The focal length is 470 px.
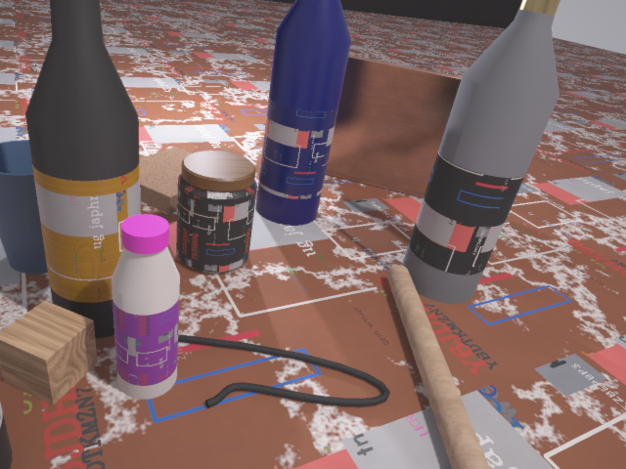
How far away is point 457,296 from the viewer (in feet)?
1.741

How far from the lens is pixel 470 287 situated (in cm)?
53.2

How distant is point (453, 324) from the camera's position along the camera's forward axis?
1.648ft

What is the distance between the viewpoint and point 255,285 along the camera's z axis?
50.1 centimetres

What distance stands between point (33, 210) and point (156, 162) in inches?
10.54

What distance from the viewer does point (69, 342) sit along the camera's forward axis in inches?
13.06

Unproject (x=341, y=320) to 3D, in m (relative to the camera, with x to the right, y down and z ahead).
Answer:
(0.029, 0.087, 0.476)

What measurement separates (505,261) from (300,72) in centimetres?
36.5

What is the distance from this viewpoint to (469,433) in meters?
0.352

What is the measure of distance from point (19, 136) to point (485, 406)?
75.9cm

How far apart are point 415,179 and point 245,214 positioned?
1.197 feet

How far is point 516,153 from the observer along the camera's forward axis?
0.447 meters

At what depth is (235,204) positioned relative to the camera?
46.6 centimetres

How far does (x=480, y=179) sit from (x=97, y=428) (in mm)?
391

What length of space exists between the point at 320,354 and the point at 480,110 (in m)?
0.266

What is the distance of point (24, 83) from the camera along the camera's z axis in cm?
96.1

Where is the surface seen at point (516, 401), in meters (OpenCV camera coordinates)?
(0.179, 0.147, 0.424)

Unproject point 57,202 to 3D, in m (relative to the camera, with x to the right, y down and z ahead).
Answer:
(-0.185, -0.023, 0.331)
